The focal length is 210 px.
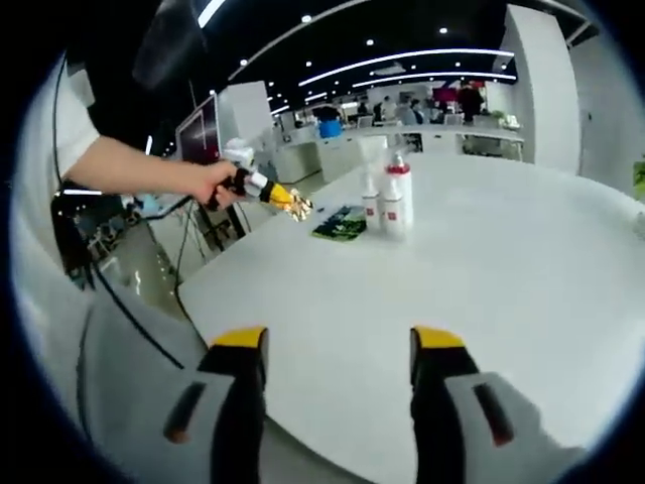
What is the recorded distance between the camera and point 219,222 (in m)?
2.058

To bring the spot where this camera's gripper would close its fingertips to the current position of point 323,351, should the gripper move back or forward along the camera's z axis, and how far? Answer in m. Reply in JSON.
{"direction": "forward", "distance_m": 0.093}

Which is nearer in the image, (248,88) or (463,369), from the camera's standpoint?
(463,369)

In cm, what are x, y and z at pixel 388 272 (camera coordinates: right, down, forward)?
(8.1, 5.6, 31.3)

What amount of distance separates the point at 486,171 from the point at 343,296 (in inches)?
28.52

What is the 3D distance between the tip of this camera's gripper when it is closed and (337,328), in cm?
13.4

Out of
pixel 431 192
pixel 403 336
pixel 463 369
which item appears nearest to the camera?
pixel 463 369

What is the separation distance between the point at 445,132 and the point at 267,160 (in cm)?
327.3

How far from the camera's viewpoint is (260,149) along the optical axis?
3.840 meters

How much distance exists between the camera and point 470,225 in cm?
36.7

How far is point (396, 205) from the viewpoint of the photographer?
34.3cm

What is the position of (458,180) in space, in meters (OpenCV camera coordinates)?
(0.391, -0.176, 0.579)

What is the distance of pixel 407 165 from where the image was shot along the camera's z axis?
34.4cm

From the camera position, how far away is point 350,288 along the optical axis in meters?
0.302

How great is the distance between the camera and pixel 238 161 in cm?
36.3

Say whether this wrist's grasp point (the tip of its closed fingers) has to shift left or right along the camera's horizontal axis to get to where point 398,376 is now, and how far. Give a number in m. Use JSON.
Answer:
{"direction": "right", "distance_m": 0.053}

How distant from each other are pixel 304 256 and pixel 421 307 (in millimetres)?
233

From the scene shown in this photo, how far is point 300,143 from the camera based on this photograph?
10.410 ft

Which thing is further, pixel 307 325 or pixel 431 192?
pixel 431 192

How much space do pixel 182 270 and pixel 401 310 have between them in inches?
72.55

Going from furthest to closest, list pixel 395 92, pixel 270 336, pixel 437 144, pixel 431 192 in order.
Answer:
pixel 395 92
pixel 437 144
pixel 431 192
pixel 270 336

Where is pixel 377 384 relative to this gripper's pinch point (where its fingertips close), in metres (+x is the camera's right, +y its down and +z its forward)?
(0.031, 0.095, 0.045)

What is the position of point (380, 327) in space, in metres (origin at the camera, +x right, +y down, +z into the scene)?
(0.054, 0.110, 0.234)

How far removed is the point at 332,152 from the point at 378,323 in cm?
294.5

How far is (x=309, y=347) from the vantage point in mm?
228

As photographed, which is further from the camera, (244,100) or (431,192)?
(244,100)

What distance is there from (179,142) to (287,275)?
0.728 metres
